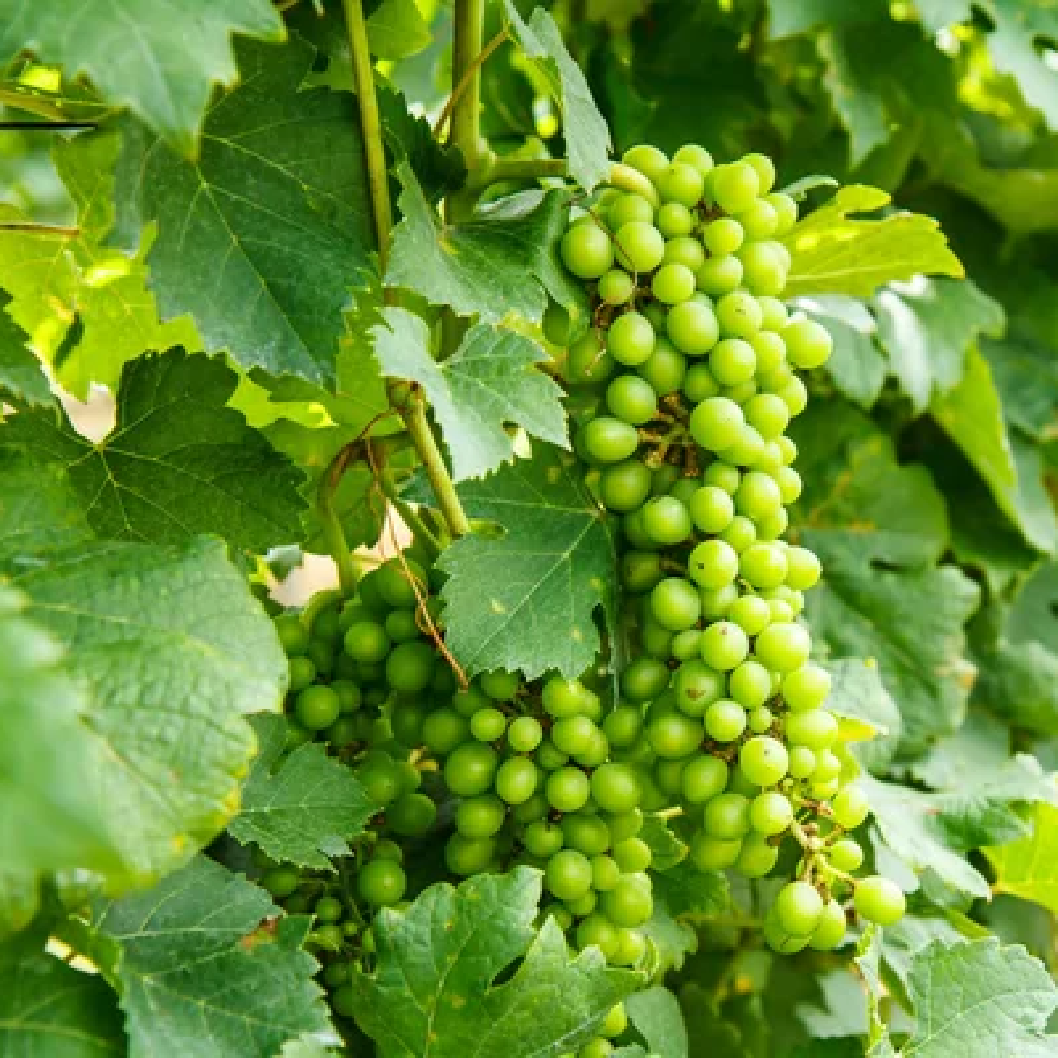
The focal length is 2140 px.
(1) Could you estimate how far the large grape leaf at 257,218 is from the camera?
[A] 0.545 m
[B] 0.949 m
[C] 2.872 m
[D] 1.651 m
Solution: [A] 0.545 m
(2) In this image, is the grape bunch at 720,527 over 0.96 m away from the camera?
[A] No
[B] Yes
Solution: [A] No
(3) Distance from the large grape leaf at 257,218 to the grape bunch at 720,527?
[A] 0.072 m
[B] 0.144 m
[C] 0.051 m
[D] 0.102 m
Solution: [B] 0.144 m
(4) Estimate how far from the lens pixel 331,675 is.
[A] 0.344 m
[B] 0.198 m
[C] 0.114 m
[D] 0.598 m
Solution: [D] 0.598 m
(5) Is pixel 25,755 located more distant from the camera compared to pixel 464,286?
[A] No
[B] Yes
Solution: [A] No
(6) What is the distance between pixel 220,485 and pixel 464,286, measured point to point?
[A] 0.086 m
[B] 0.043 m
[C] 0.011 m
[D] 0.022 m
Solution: [A] 0.086 m
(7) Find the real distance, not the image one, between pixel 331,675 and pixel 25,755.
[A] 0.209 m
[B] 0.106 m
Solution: [A] 0.209 m
